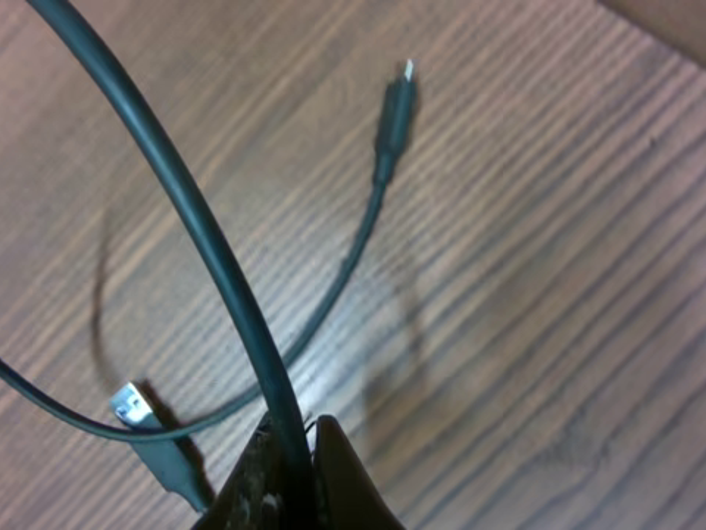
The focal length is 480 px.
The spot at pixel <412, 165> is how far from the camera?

16.8 centimetres

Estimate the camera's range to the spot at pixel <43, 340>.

17.7 centimetres

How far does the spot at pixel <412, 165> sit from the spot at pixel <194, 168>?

8.2 centimetres

